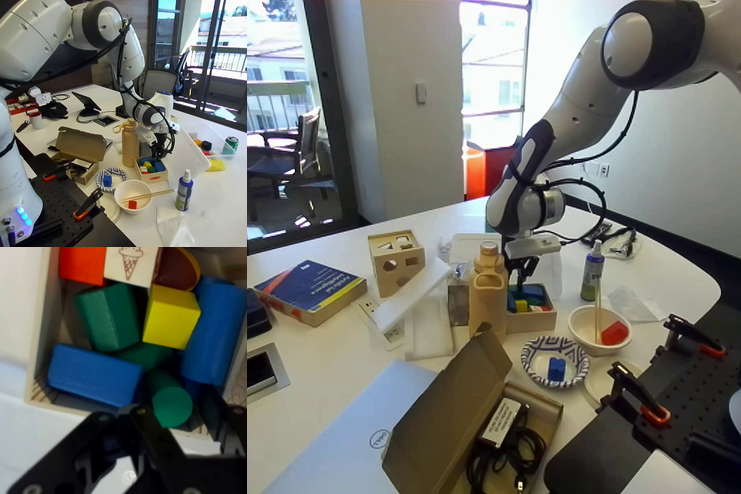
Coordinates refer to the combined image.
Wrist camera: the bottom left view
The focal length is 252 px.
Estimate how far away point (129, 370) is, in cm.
15.9
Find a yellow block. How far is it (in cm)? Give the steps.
Position in the image: (170, 317)
Opposite edges: (166, 347), (178, 289)
Size in pixels = sqrt((178 - 166)^2 + (347 - 289)^2) = 59 px
True size ≈ 3.8 cm
Distance from the camera = focal length * true size / size in pixels = 252 * 3.8 / 59 = 16.2 cm
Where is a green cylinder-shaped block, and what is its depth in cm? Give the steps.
Position in the image: (172, 406)
Opposite edges: (160, 369), (179, 425)
Size in pixels = sqrt((179 - 160)^2 + (425 - 369)^2) = 59 px
True size ≈ 4.0 cm
Distance from the camera = focal length * true size / size in pixels = 252 * 4.0 / 59 = 17.1 cm
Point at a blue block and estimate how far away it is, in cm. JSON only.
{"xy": [94, 375], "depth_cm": 15.9}
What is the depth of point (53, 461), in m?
0.091
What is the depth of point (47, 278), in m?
0.139
